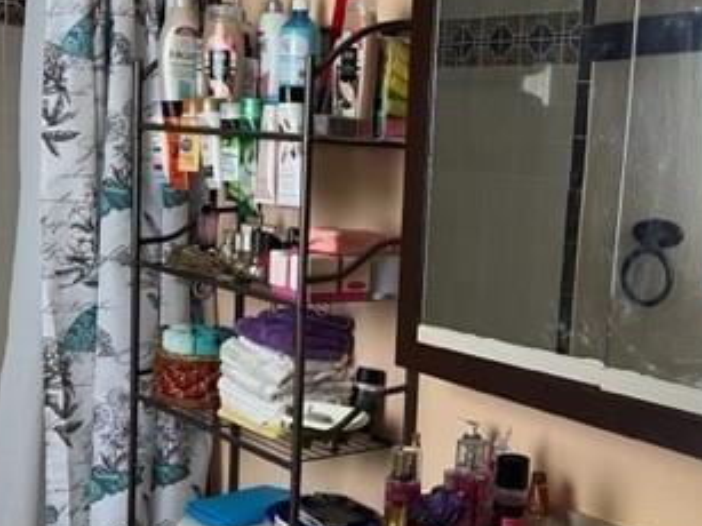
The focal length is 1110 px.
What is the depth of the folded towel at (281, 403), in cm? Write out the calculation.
Edges: (217, 398), (349, 404)
True span ≈ 22.1 cm
Span in the image = √((349 − 217)² + (404 − 398)²) = 132 px
Depth = focal length × true span ÷ span in the image = 1110 × 22.1 ÷ 132 = 185.8 cm
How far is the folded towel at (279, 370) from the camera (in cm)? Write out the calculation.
Edges: (219, 356), (345, 386)
True span ≈ 21.7 cm
Span in the image = √((345 − 219)² + (386 − 356)²) = 130 px
Depth = focal length × true span ÷ span in the image = 1110 × 21.7 ÷ 130 = 185.3 cm
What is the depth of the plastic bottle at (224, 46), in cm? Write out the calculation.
Edges: (224, 3), (224, 101)
True span ≈ 16.8 cm
Span in the image = 101 − 3 = 98 px
Depth = focal length × true span ÷ span in the image = 1110 × 16.8 ÷ 98 = 190.3 cm
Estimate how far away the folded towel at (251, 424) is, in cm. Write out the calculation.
Edges: (217, 415), (286, 430)
True span ≈ 11.9 cm
Span in the image = √((286 − 217)² + (430 − 415)²) = 71 px
Depth = focal length × true span ÷ span in the image = 1110 × 11.9 ÷ 71 = 186.0 cm
